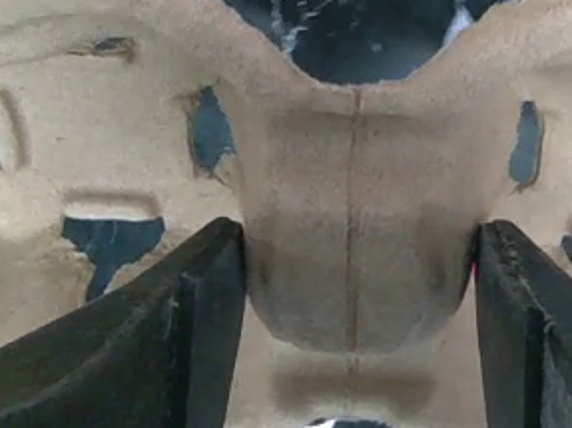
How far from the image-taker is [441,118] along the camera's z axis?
0.123m

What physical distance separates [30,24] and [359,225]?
56mm

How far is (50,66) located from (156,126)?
0.022m

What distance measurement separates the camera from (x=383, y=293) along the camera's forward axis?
0.469ft

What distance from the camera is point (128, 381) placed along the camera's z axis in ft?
0.294

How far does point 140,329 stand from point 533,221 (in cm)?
8.8

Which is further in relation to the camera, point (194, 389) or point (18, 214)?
point (18, 214)

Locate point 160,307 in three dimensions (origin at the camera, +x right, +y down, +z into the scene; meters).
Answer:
(-0.014, 0.011, 0.105)

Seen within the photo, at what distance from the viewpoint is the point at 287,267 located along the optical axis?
14.2 cm

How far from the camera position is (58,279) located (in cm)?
19.2

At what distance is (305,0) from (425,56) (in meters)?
0.037

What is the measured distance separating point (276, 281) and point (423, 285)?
0.079ft

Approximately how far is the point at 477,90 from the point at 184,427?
60 mm

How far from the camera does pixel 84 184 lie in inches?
7.18

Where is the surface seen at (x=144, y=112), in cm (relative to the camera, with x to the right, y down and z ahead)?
(-2.6, -2.0, 16.7)

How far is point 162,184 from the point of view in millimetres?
180

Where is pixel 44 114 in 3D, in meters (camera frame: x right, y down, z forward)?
(-0.045, -0.019, 0.170)

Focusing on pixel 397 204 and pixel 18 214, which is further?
pixel 18 214

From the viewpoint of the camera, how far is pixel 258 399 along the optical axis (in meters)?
0.161

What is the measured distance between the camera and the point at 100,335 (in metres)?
0.095
